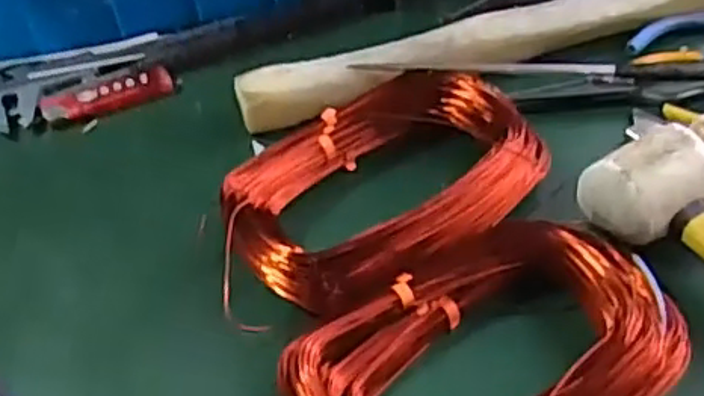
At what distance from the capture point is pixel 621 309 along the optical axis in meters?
0.39

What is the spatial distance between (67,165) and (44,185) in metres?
0.02

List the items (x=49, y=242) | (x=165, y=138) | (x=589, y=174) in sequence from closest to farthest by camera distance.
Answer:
(x=589, y=174), (x=49, y=242), (x=165, y=138)

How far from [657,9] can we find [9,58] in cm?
44.4

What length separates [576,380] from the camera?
0.36 metres

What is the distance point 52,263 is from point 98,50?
0.18 m

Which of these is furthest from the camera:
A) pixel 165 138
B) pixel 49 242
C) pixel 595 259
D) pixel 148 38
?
pixel 148 38

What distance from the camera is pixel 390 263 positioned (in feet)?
1.41

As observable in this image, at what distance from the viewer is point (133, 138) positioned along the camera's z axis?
1.827 ft

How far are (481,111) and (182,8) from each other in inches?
9.85

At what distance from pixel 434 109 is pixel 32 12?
0.956ft

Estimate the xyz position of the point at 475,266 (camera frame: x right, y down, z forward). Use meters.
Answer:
(0.063, 0.035, 0.432)

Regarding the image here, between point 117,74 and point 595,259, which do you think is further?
point 117,74

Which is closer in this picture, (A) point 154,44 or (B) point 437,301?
(B) point 437,301

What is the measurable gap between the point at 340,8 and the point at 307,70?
11.1cm

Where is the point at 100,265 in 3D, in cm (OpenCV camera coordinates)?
(-14.5, 3.9, 49.3)

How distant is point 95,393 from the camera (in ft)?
1.40

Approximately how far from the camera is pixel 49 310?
1.542 feet

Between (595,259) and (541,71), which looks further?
(541,71)

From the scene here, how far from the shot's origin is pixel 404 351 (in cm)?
41.2

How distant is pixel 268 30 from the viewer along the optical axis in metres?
0.60

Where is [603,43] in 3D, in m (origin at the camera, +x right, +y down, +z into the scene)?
(0.167, -0.103, 0.566)

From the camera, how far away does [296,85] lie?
20.98 inches
